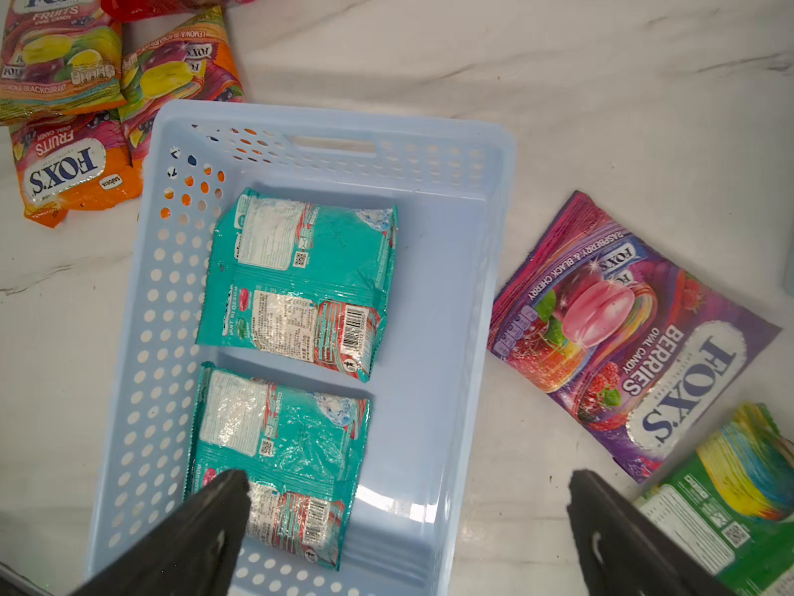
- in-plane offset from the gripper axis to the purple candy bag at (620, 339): 15 cm right / 4 cm down
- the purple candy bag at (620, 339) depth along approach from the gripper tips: 13 cm
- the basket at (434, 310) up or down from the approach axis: down
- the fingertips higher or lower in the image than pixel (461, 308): lower
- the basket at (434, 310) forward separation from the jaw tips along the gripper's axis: 18 cm
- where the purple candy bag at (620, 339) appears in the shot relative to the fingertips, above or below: above
